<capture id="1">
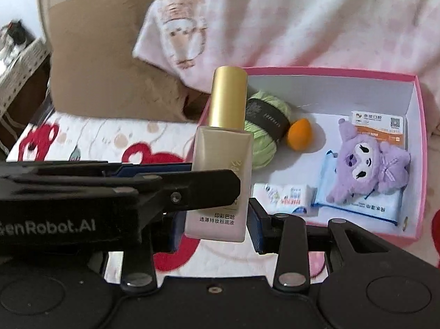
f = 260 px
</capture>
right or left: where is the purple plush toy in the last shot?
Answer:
right
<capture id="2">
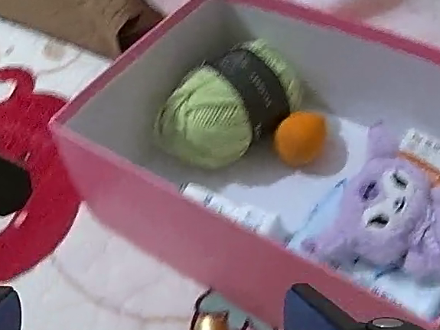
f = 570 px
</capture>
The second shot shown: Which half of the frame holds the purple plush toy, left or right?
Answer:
right
